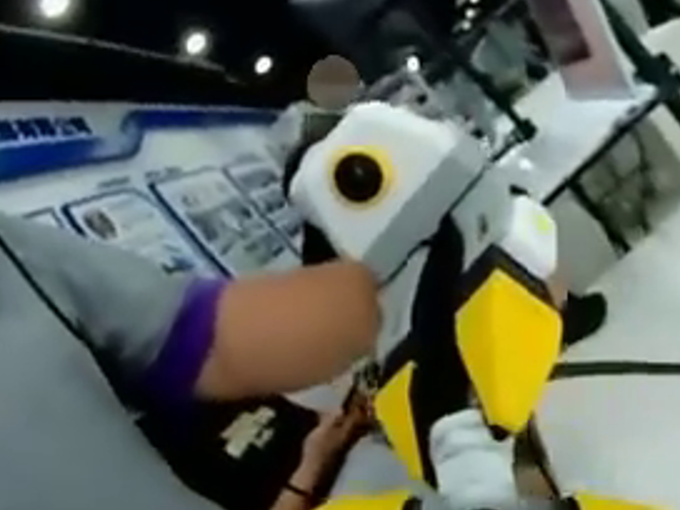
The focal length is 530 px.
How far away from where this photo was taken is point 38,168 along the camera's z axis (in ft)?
6.525

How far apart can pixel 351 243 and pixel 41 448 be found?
0.204 meters

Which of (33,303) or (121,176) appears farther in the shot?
(121,176)

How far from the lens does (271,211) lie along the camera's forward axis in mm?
3376

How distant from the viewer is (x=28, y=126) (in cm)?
205.6

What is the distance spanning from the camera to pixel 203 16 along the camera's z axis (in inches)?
122.09

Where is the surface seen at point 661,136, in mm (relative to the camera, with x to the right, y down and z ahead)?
(1276, -491, 1819)

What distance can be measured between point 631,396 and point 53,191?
7.138ft

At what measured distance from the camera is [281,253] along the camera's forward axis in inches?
122.49

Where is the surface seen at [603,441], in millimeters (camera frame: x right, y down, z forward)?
(215, 161, 387)

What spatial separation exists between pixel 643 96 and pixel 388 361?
0.546m

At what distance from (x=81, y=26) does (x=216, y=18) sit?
108.9 cm

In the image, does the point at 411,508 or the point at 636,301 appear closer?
the point at 411,508

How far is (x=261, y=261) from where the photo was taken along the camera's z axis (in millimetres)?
2887

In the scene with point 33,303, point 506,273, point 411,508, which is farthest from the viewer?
point 33,303

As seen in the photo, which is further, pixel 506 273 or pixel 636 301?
pixel 636 301

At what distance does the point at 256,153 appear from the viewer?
3744mm

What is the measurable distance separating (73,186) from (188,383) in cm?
200.5

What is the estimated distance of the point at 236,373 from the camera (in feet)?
1.365

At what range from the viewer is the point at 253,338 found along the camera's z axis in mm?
411

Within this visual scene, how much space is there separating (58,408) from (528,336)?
0.268 metres

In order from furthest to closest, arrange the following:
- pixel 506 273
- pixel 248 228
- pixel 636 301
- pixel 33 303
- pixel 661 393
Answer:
pixel 248 228 > pixel 636 301 > pixel 661 393 > pixel 33 303 > pixel 506 273

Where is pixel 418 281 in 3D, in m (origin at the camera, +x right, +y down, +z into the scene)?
(0.030, 0.010, 0.199)
